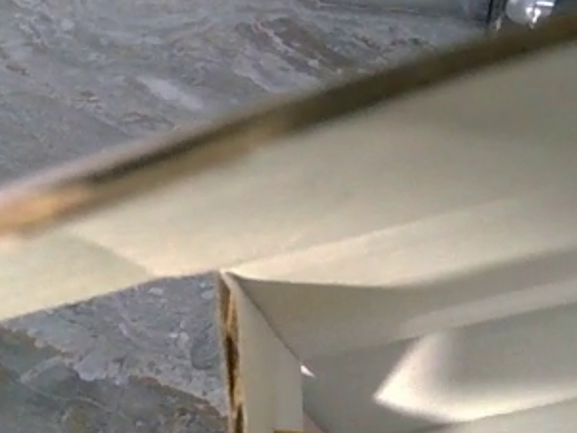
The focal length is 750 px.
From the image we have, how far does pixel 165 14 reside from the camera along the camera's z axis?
0.360 meters

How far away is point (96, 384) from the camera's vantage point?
194 mm

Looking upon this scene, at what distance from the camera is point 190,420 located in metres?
0.191

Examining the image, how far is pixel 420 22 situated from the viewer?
399 mm

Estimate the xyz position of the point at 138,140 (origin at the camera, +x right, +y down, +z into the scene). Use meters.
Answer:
(-0.056, -0.028, 0.279)

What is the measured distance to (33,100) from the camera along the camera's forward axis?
0.287 m

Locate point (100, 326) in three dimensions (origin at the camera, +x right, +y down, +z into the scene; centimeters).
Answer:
(-5.3, 3.1, 20.9)

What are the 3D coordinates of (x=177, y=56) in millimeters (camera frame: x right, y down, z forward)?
(-49, -71, 330)

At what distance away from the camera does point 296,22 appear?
0.376 meters

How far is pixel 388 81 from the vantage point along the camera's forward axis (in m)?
0.051

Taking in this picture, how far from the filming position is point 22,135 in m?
0.270

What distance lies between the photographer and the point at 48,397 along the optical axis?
7.43 inches
